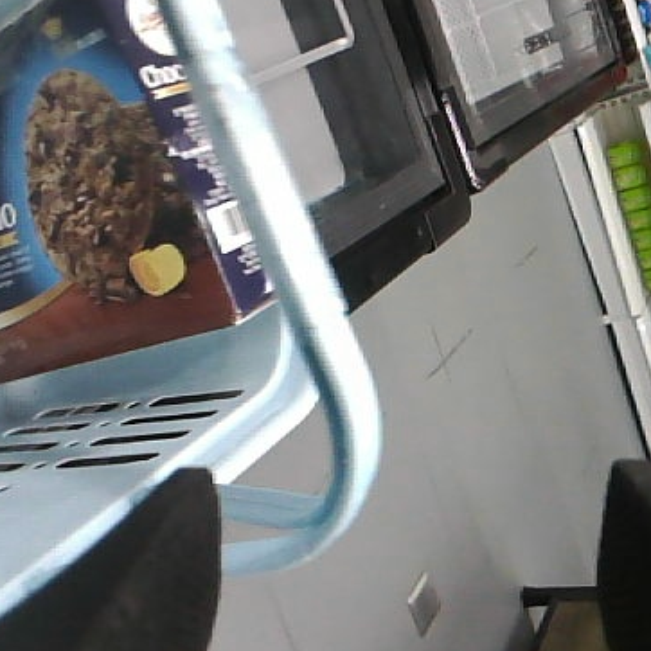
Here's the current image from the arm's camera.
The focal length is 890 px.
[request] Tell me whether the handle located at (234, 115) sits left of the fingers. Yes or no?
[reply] Yes
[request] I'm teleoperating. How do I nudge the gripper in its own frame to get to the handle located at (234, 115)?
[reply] 3.2 centimetres left; 4.3 centimetres up; 6.6 centimetres forward
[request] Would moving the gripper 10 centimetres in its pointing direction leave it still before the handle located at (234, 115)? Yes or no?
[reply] No
